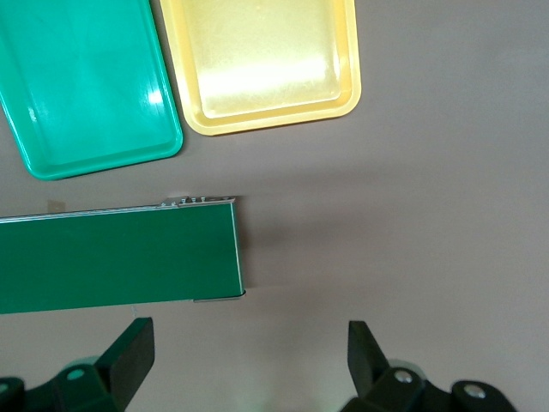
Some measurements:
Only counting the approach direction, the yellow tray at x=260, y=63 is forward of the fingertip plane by 365 millimetres.
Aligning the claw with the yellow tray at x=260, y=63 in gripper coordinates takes 10 millimetres to the left and 236 millimetres up.
